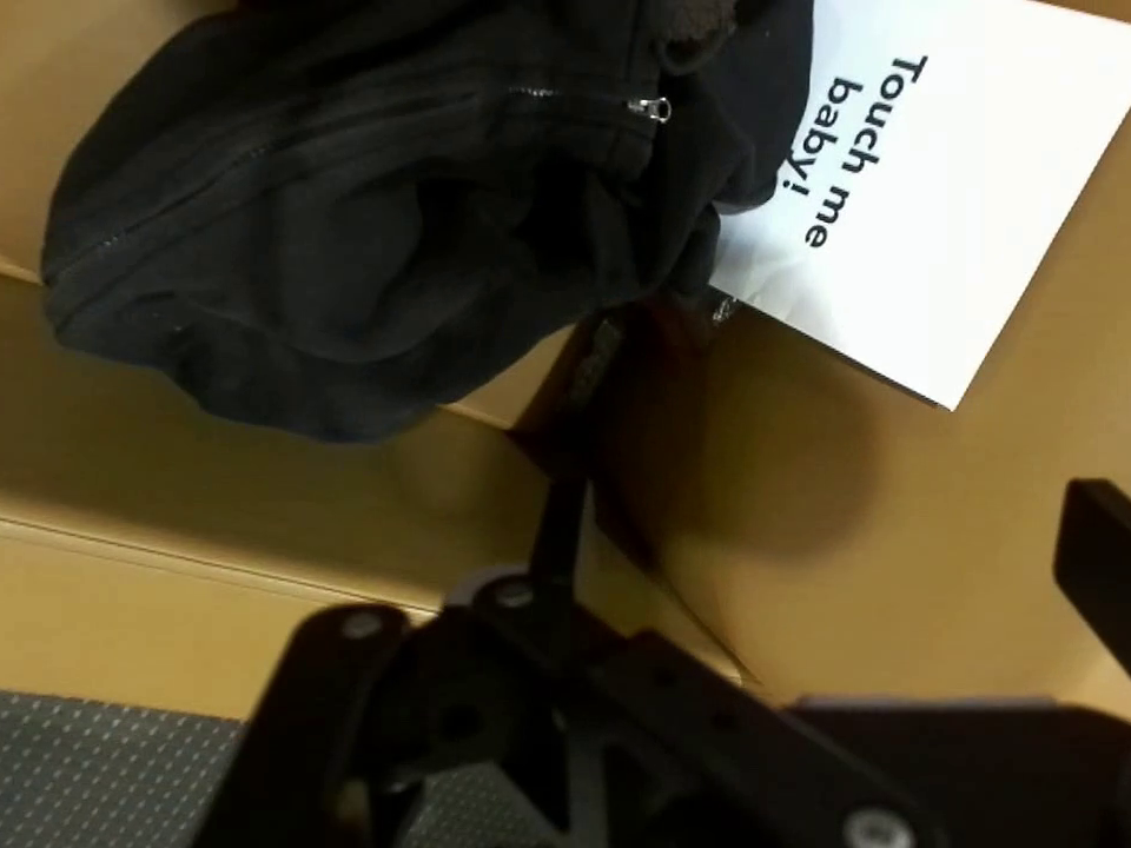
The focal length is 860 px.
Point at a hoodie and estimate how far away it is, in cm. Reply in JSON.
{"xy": [382, 225], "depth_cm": 40.1}
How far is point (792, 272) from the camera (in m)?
0.553
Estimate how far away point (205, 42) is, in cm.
39.1
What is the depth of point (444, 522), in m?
0.558
